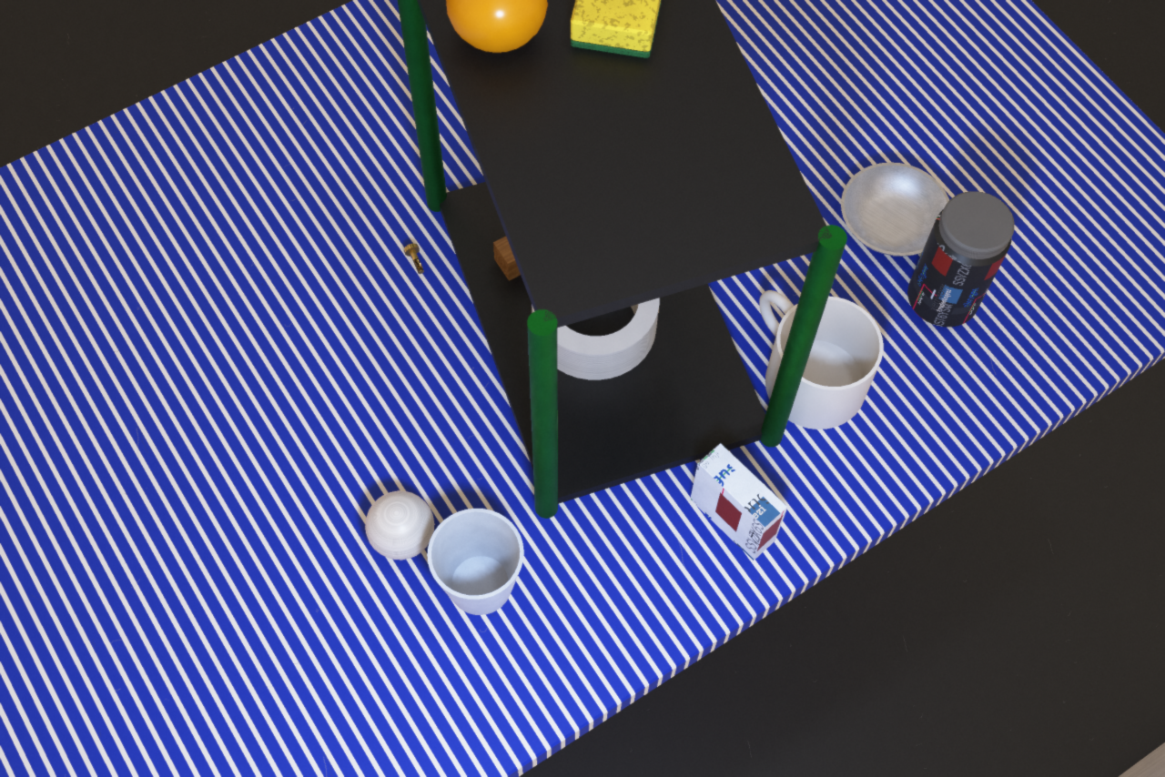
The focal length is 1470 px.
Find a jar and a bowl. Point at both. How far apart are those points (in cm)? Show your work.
Jar: at (960, 258), depth: about 123.7 cm
Bowl: at (892, 207), depth: about 139.1 cm
Gap across the image: about 6.7 cm
Depth gap = 139.1 - 123.7 = 15.4 cm
Total distance = sqrt(gap across the image^2 + depth gap^2) = sqrt(6.7^2 + 15.4^2) = 16.8 cm
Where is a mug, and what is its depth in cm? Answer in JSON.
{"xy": [828, 362], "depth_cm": 131.6}
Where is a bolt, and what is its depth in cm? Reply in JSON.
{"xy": [412, 253], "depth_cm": 135.4}
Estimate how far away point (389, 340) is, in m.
1.32
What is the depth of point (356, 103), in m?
1.44
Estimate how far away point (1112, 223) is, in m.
1.39
